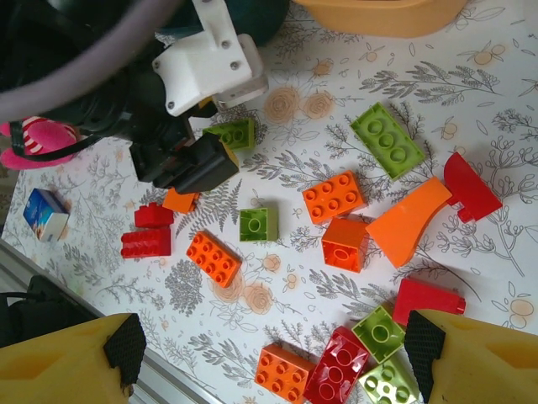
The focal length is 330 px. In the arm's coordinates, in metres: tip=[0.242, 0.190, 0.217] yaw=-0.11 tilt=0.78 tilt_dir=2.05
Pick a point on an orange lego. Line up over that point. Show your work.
Orange lego: at (397, 231)
Going straight down, the gripper lands at: (392, 284)
Gap right in the picture ≈ 0.011 m
Gap up in the picture ≈ 0.039 m
Picture right, in the arm's axes = (cos(yaw), sin(yaw)) = (cos(-0.11), sin(-0.11)) = (0.994, -0.110)
Picture up, in the arm's axes = (-sin(yaw), cos(yaw)) = (0.110, 0.994)
Move = gap right × picture right + gap up × picture up = 0.011 × (0.994, -0.110) + 0.039 × (0.110, 0.994) = (0.015, 0.038) m
Goal = tip + move = (0.242, 0.190) + (0.015, 0.038) = (0.257, 0.228) m
Length of the move = √(0.015² + 0.038²) = 0.041 m
Already lined up (within 0.02 m)? 0.041 ≥ 0.02, so no
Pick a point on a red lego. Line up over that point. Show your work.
Red lego: at (469, 191)
Going straight down, the gripper lands at: (392, 284)
Gap right in the picture ≈ 0.060 m
Gap up in the picture ≈ 0.064 m
Picture right, in the arm's axes = (cos(yaw), sin(yaw)) = (cos(-0.11), sin(-0.11)) = (0.994, -0.110)
Picture up, in the arm's axes = (-sin(yaw), cos(yaw)) = (0.110, 0.994)
Move = gap right × picture right + gap up × picture up = 0.060 × (0.994, -0.110) + 0.064 × (0.110, 0.994) = (0.067, 0.057) m
Goal = tip + move = (0.242, 0.190) + (0.067, 0.057) = (0.309, 0.247) m
Length of the move = √(0.067² + 0.057²) = 0.088 m
Already lined up (within 0.02 m)? 0.088 ≥ 0.02, so no
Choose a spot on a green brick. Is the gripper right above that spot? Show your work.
Green brick: at (376, 128)
Going straight down, the gripper lands at: (392, 284)
Gap right in the picture ≈ -0.001 m
Gap up in the picture ≈ 0.132 m
Picture right, in the arm's axes = (cos(yaw), sin(yaw)) = (cos(-0.11), sin(-0.11)) = (0.994, -0.110)
Picture up, in the arm's axes = (-sin(yaw), cos(yaw)) = (0.110, 0.994)
Move = gap right × picture right + gap up × picture up = -0.001 × (0.994, -0.110) + 0.132 × (0.110, 0.994) = (0.014, 0.131) m
Goal = tip + move = (0.242, 0.190) + (0.014, 0.131) = (0.256, 0.321) m
Length of the move = √(0.014² + 0.131²) = 0.132 m
Lined up (within 0.02 m)? 0.132 ≥ 0.02, so no
